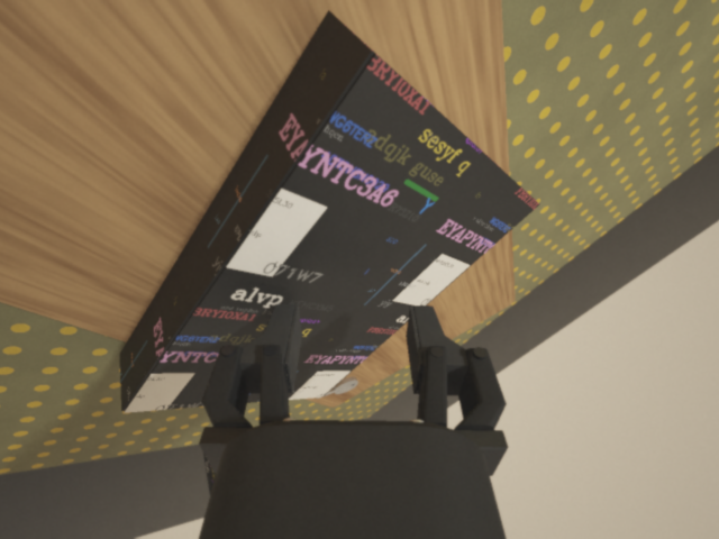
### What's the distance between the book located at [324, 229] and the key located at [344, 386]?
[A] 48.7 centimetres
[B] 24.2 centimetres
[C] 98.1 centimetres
B

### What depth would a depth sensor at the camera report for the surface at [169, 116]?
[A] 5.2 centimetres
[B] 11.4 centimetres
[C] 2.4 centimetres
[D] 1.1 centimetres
B

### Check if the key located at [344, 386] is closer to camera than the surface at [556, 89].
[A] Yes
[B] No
B

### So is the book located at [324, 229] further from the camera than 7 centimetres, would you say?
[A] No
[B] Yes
B

